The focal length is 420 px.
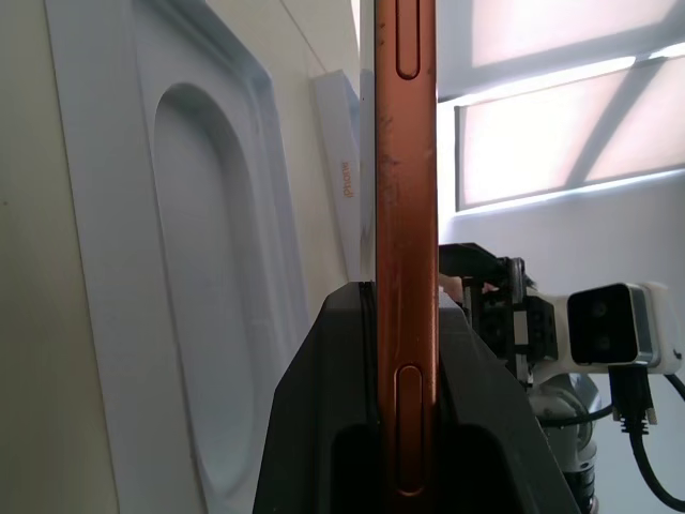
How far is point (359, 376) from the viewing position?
0.063m

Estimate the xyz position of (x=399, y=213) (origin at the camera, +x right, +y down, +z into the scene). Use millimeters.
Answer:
(8, -7, 64)

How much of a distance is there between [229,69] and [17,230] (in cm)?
13.7

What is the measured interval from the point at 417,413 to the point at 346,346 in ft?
0.052

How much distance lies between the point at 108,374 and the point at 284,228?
0.117m

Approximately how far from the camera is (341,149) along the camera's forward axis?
0.362 metres

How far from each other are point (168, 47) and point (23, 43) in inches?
2.38

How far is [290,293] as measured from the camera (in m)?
0.206

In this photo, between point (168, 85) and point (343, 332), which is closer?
point (343, 332)

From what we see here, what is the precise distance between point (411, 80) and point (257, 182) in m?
0.149

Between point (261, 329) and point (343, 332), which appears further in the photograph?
point (261, 329)

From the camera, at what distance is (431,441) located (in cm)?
6.0

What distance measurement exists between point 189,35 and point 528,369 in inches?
9.62

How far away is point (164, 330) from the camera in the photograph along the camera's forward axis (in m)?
0.116

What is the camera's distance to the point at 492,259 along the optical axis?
24.2 centimetres

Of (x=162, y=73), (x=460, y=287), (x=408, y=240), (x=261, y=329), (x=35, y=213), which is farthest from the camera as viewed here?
(x=460, y=287)

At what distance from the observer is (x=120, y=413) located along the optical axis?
102mm

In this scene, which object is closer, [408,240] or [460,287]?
[408,240]

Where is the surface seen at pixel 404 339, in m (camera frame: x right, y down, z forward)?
(0.009, 0.012, 0.061)

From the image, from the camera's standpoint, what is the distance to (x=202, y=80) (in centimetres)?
17.1

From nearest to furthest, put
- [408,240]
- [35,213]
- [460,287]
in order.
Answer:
[408,240]
[35,213]
[460,287]

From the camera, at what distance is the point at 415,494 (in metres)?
0.060

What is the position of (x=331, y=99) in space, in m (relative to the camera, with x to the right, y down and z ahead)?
(-0.011, -0.139, 0.366)
